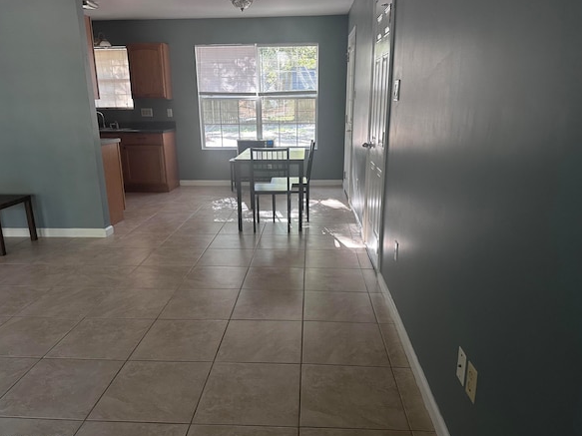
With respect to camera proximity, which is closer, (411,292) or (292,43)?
(411,292)

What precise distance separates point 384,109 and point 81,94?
2.78 metres

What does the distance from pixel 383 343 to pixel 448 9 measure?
1638mm

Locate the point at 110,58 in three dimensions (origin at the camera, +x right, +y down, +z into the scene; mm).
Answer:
(-2769, -2444, 6608)

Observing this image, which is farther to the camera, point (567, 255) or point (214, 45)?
point (214, 45)

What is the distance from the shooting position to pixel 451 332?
5.20 feet

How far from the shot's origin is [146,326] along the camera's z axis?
254 centimetres

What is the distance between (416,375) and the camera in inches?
80.2

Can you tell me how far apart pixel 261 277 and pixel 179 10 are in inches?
173

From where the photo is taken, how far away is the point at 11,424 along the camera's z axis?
176 cm

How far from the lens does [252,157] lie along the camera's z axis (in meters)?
4.10

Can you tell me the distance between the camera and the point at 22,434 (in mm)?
1708

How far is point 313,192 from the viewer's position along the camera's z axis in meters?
6.49

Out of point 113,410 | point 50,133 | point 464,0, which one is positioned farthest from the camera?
point 50,133

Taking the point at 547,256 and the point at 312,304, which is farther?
the point at 312,304

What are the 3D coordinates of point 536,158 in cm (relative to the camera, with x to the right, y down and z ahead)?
(57, -14, 101)

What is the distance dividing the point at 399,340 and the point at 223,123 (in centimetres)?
537

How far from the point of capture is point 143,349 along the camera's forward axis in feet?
7.55

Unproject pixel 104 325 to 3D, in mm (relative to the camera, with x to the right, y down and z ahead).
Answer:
(-1122, 648, 2559)

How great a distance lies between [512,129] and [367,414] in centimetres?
129

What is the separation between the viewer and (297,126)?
22.7 ft

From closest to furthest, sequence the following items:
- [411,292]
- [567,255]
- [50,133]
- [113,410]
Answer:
[567,255], [113,410], [411,292], [50,133]

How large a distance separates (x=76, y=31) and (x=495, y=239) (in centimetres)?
399
